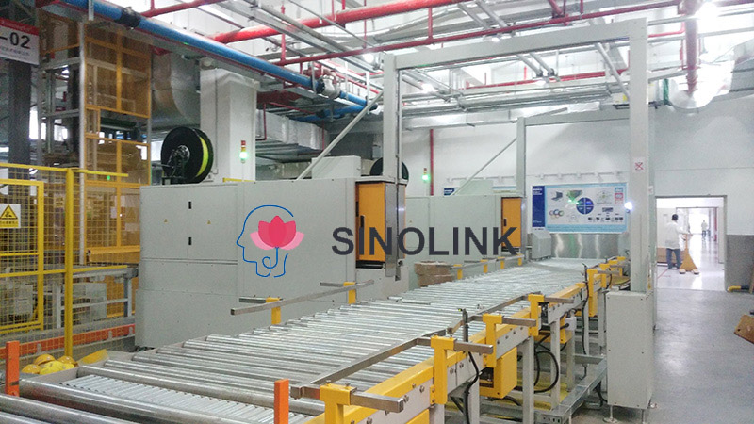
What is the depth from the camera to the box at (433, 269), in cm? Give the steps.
Edges: (413, 268), (452, 268)
Real span parallel to the image plane ≈ 46.7 cm
Span in the image = 452 − 413 = 39 px
Focal length ≈ 560 px
Distance from the camera = focal length × real span ÷ span in the image = 560 × 46.7 ÷ 39 = 670.6 cm
